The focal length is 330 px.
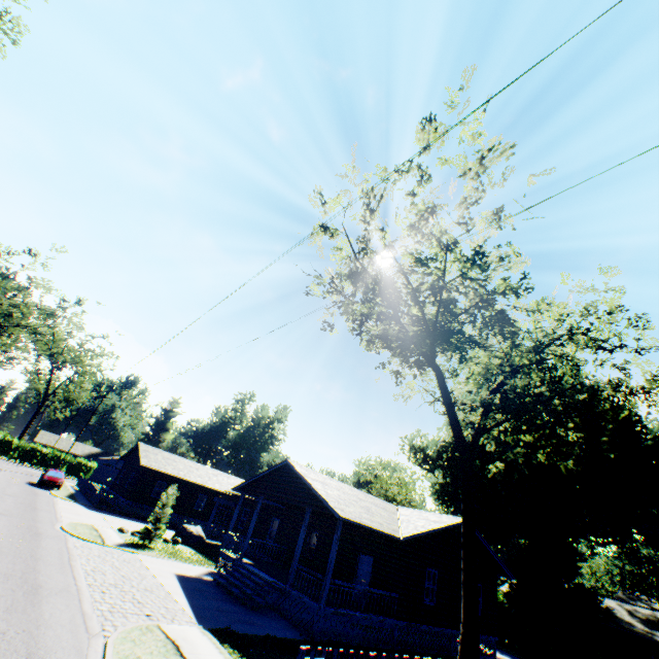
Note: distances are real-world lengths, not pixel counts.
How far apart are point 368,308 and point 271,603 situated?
15.8 meters

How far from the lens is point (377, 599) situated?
56.4 ft

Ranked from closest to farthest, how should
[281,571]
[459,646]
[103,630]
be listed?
[103,630], [459,646], [281,571]

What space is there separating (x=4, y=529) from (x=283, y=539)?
1628 cm

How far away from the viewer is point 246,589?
1558cm

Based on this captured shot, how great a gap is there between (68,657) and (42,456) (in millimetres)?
63604

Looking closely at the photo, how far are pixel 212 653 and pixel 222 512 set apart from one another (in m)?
29.4

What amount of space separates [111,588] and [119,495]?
29.5 metres

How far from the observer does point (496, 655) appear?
71.2 feet

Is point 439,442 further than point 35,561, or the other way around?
point 439,442

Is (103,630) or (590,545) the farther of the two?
(590,545)

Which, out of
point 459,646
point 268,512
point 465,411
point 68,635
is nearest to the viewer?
point 68,635

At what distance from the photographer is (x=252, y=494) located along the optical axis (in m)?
22.8

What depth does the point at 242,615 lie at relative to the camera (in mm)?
13555

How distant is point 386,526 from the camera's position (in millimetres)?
17203

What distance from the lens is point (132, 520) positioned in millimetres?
29562

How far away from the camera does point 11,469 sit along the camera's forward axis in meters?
39.8

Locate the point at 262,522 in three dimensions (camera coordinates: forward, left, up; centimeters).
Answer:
(2744, 562, -1608)

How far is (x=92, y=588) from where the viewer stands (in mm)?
11234

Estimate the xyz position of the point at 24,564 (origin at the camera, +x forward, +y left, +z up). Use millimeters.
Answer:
(11453, 10612, -8178)

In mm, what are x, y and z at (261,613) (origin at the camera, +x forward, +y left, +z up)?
(14625, 3039, -12591)

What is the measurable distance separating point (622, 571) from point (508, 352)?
237 feet

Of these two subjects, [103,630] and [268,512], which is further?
[268,512]
